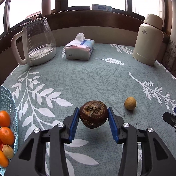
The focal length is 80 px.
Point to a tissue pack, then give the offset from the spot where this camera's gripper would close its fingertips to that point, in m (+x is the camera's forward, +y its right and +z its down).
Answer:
[79, 49], offset (0.136, -0.037, -0.168)

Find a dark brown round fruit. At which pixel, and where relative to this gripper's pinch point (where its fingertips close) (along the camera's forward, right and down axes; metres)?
[94, 114], offset (-0.028, 0.000, -0.002)

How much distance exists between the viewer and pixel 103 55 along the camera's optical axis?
0.322 m

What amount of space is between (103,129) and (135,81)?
0.164 meters

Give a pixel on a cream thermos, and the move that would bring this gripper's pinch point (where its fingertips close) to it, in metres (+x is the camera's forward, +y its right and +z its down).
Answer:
(148, 40), offset (0.101, 0.237, -0.232)

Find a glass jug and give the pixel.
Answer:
[39,43]

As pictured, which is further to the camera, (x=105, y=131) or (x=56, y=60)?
(x=56, y=60)

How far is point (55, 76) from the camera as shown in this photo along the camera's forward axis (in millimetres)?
222

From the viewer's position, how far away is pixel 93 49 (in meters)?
0.353

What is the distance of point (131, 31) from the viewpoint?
1.441ft

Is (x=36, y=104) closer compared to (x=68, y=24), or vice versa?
(x=36, y=104)

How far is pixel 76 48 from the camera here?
0.267 meters

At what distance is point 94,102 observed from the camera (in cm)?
11.7

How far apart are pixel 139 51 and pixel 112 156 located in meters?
0.386

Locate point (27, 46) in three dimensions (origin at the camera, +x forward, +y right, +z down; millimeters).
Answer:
(227, -234, -158)

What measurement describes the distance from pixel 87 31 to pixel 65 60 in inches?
11.82

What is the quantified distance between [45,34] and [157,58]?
98.7 centimetres

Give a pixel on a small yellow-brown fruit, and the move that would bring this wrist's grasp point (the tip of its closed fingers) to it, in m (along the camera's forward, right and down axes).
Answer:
(130,103), offset (0.015, 0.074, -0.006)

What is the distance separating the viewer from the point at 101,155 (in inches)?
3.90

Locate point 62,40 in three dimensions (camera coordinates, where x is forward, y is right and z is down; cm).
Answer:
(44.5, -16.6, -29.7)

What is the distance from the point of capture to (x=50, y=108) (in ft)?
0.514

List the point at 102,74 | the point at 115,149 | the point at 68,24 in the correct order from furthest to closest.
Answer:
the point at 68,24, the point at 102,74, the point at 115,149
